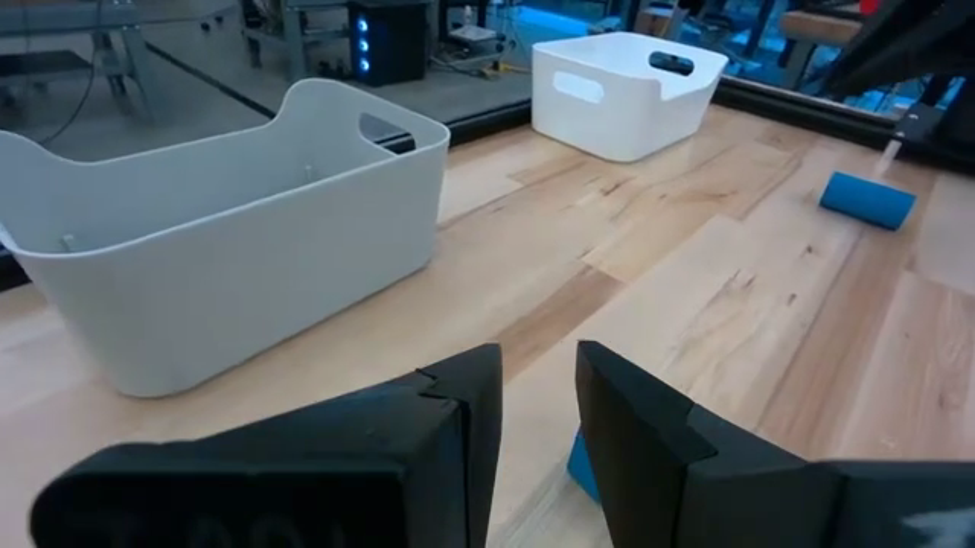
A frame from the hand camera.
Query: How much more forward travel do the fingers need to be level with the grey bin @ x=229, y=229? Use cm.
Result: Approximately 8.8 cm.
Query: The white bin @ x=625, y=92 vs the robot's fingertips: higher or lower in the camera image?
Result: The white bin @ x=625, y=92 is higher in the camera image.
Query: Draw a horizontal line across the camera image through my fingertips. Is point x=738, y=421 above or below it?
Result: Point x=738, y=421 appears below the fingertips in the camera image.
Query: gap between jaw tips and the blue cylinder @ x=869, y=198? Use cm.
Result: Something like 43.4 cm.
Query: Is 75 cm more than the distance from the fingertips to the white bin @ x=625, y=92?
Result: Yes.
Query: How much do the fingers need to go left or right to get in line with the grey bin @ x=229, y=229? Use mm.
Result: Around 112 mm left.
